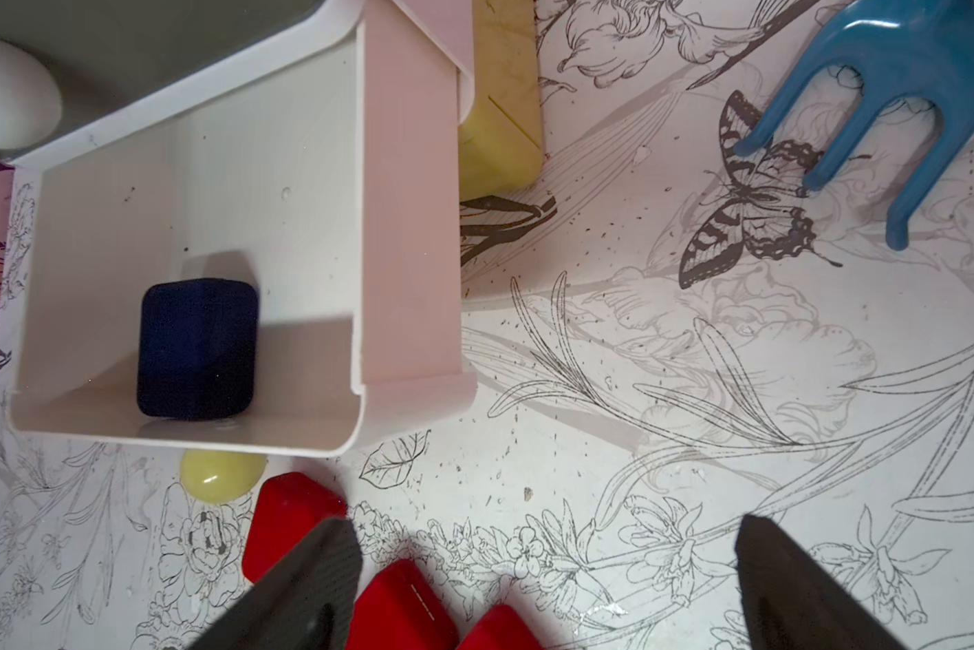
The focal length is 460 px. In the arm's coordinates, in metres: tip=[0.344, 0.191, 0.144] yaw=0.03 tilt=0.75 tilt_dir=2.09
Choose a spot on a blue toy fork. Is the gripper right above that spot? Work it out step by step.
Blue toy fork: at (897, 71)
Where the gripper would land: (664, 452)
Offset right in the image ≈ 0.104 m
Offset up in the image ≈ 0.150 m
Image right, in the arm's axes = (cos(yaw), sin(yaw)) = (cos(0.03), sin(0.03)) = (1.000, 0.030)
Image up, in the arm's axes = (-sin(yaw), cos(yaw)) = (-0.030, 1.000)
Move = offset right × image right + offset up × image up = 0.104 × (1.000, 0.030) + 0.150 × (-0.030, 1.000) = (0.099, 0.153) m
New position = tip + move = (0.344, 0.191) + (0.099, 0.153) = (0.443, 0.344) m
Length of the move = √(0.099² + 0.153²) = 0.182 m
Lined up (within 0.02 m)? 0.182 ≥ 0.02, so no
